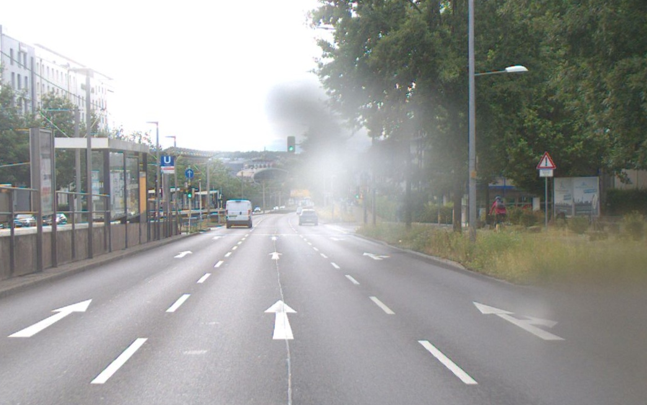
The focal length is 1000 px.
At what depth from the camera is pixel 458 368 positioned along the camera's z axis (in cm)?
969

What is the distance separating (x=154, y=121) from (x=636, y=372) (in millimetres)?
36732

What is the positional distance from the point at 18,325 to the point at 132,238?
23.2 m

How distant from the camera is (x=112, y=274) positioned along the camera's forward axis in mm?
22886

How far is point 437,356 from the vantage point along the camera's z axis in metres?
10.5

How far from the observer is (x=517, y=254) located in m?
26.1

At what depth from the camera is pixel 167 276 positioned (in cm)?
2207

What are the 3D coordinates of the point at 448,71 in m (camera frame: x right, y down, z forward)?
(3.86, -3.86, 30.88)

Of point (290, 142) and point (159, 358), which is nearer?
point (159, 358)

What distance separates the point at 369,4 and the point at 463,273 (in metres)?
12.1

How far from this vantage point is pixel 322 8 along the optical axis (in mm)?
34862

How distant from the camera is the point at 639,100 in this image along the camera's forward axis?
15.2m

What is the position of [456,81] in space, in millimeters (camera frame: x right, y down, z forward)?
(4371, -3801, 33079)

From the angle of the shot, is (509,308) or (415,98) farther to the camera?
(415,98)

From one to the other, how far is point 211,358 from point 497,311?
20.8 ft

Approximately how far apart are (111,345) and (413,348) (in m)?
3.35

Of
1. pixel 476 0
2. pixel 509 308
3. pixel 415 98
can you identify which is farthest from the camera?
pixel 476 0

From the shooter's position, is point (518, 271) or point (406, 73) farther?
point (406, 73)

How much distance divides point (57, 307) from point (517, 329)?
6955 mm

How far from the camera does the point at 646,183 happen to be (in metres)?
59.6

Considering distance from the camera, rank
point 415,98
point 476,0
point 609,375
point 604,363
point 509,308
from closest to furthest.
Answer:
point 609,375
point 604,363
point 509,308
point 415,98
point 476,0

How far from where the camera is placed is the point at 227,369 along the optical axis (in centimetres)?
942

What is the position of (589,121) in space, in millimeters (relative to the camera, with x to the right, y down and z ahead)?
(4483, -1298, 16989)
